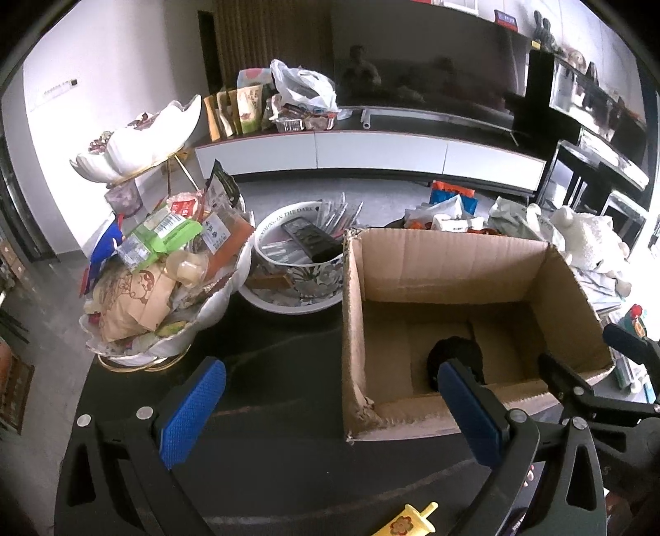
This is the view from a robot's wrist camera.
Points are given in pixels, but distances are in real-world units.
The estimated distance from the spot at pixel <545, 247> to the spot at pixel <381, 287> is 19 centimeters.
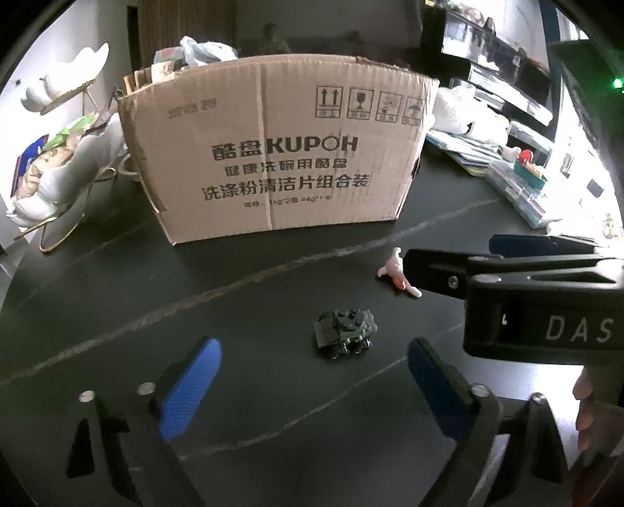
The estimated distance from the spot at pixel <137, 371> to the spot at pixel <264, 237> is 16 centimeters.
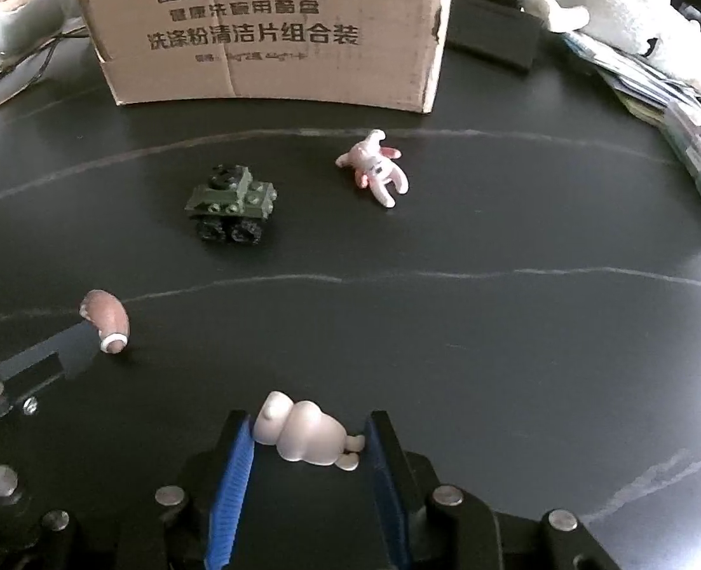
The estimated distance from the spot at pixel <141, 250> to the spot at pixel <413, 537> is 17 centimeters.
